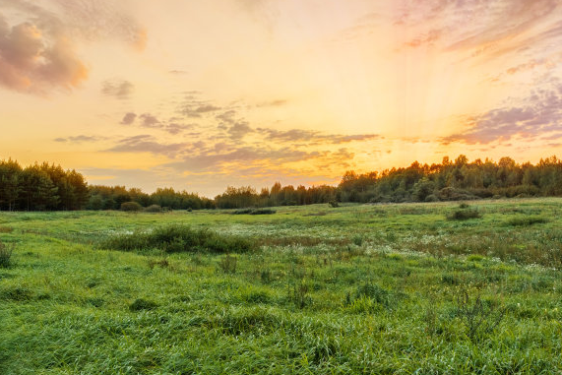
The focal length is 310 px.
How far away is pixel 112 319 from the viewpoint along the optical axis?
6.79 metres

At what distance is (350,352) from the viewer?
485 cm

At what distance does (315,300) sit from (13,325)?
7.14 metres

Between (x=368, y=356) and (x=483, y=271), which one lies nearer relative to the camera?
(x=368, y=356)

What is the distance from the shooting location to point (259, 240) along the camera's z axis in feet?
85.0

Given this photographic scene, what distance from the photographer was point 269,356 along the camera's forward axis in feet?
16.7

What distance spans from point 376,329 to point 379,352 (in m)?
1.26

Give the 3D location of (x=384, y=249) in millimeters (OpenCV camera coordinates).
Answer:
(6535, 3933, 19408)

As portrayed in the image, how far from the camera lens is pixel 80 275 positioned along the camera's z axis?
11181 mm

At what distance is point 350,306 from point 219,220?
5091 centimetres

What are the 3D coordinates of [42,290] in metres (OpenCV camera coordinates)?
(-6.76, 2.95, 8.99)

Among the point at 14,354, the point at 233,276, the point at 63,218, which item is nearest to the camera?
the point at 14,354

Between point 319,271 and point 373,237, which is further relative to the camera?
point 373,237

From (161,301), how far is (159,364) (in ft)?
9.81

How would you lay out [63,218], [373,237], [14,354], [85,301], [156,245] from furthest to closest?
[63,218] > [373,237] > [156,245] > [85,301] > [14,354]

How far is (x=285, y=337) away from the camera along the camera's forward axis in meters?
5.59

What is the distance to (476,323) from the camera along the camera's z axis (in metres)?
5.77

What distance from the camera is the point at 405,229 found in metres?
30.2

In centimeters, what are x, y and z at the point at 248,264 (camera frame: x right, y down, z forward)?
(-159, 382, 1540)

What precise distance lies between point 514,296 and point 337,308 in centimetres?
543

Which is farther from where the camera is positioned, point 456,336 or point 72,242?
point 72,242

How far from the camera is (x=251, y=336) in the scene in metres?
5.71

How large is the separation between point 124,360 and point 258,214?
7187 cm
